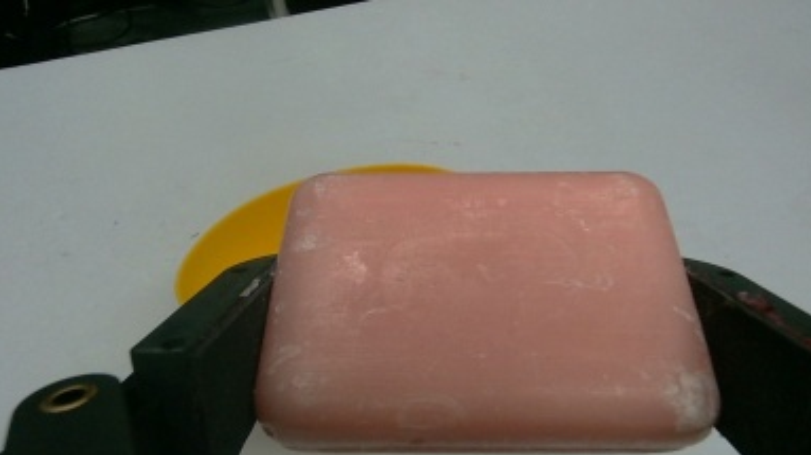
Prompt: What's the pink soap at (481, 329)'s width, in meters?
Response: Roughly 0.050 m

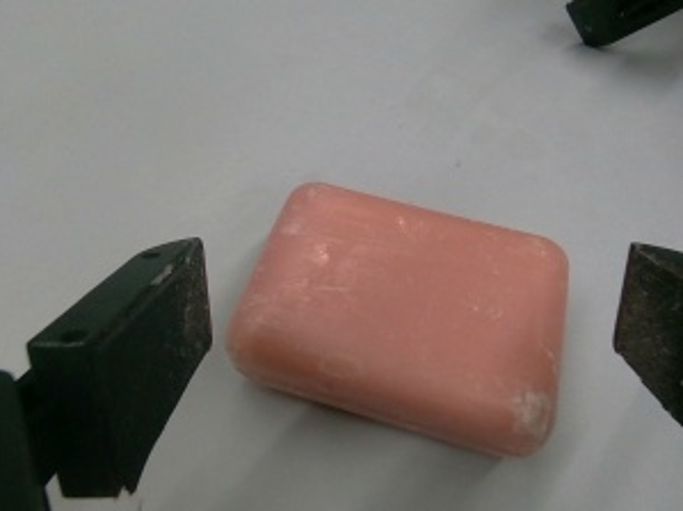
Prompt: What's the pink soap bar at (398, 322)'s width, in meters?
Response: Roughly 0.074 m

